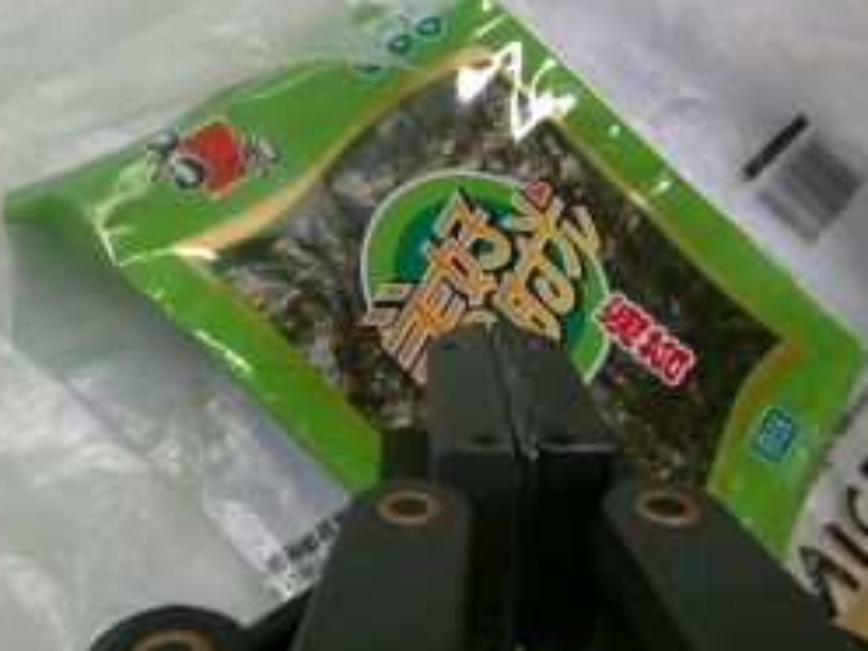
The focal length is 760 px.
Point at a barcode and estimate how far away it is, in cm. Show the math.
Pixel: (806, 180)
Endpoints: (767, 146), (836, 215)
Apparent span = sqrt((836 - 767)^2 + (215 - 146)^2) = 98 px
Actual span ≈ 2.6 cm
Distance from the camera = focal length * actual span / apparent span = 760 * 2.6 / 98 = 20.2 cm
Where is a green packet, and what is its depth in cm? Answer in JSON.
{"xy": [383, 201], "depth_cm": 14.1}
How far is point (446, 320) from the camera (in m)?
0.136
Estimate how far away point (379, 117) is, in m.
0.147
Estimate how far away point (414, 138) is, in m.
0.148
